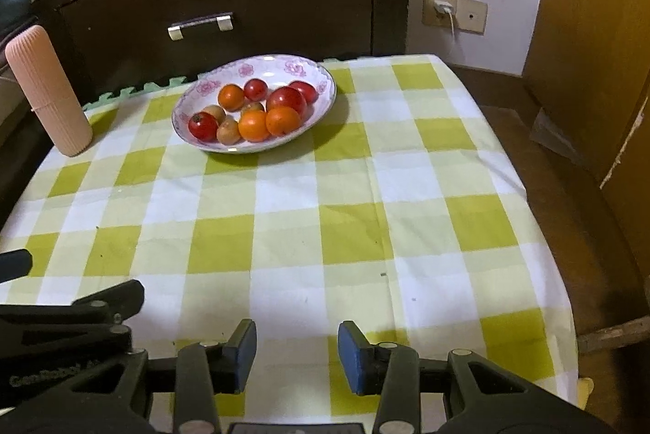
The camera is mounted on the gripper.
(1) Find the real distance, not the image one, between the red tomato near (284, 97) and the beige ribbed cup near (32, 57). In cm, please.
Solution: Estimated: 30.2 cm.
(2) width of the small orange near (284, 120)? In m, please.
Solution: Probably around 0.032 m.
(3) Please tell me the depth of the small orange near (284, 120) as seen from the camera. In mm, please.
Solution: It's roughly 297 mm from the lens.
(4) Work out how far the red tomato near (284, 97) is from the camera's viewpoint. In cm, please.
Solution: Around 31.6 cm.
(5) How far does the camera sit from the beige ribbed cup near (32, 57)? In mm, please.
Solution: Estimated at 253 mm.
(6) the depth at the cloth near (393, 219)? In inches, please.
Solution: Close to 10.9 in.
